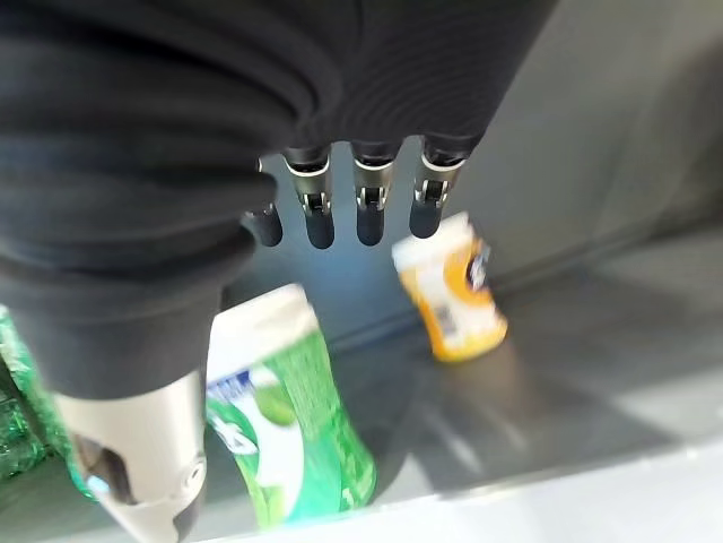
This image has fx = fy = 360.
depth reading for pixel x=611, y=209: 322 millimetres
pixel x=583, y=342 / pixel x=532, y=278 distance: 134 millimetres
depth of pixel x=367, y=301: 394 millimetres
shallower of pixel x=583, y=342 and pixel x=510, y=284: pixel x=583, y=342
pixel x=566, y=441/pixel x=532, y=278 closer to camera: pixel x=566, y=441
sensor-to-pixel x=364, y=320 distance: 399 millimetres
